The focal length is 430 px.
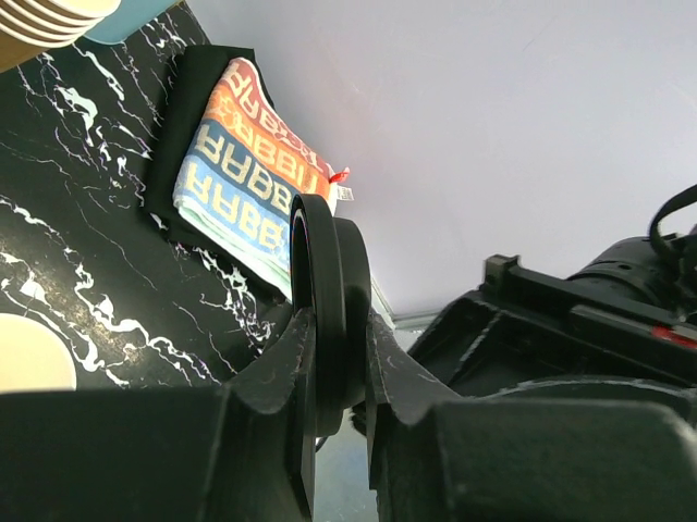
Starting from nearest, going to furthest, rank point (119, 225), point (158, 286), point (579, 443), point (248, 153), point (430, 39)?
point (579, 443) → point (119, 225) → point (158, 286) → point (248, 153) → point (430, 39)

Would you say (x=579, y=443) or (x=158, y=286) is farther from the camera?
(x=158, y=286)

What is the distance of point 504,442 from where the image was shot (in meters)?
0.034

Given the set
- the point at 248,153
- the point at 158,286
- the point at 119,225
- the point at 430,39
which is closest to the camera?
the point at 119,225

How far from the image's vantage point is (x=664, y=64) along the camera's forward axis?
21.59 inches

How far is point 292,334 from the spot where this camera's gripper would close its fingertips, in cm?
3.9

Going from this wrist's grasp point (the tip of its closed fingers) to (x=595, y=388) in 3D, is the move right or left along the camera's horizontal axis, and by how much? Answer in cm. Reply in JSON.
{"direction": "right", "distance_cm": 8.8}

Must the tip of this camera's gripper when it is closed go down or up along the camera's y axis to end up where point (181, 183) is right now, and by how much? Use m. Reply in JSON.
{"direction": "up", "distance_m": 0.108}

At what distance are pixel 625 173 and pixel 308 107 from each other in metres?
0.511

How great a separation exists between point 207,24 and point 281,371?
659 millimetres

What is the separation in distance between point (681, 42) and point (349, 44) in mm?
428

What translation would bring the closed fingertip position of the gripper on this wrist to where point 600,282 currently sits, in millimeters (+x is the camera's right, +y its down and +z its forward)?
(126, -11, 60)

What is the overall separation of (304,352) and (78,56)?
46.8cm

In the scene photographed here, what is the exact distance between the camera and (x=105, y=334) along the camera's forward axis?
0.386 metres

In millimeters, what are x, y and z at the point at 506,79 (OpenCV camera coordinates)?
(224, -265, 602)

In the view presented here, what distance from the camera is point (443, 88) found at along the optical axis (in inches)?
24.73

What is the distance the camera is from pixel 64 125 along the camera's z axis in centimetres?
39.1

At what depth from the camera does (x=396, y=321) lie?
37.55 inches

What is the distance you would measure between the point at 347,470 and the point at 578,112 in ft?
2.157

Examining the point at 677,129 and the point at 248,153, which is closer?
the point at 248,153

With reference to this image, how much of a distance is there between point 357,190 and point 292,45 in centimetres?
26.4

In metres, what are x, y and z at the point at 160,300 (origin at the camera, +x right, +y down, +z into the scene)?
(-0.200, 0.038, 0.447)

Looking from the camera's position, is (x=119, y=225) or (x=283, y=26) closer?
(x=119, y=225)

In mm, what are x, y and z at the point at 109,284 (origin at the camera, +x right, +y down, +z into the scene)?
(-228, 18, 400)

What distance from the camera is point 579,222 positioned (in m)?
0.727

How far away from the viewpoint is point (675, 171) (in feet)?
2.092

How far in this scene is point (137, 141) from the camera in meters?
0.459
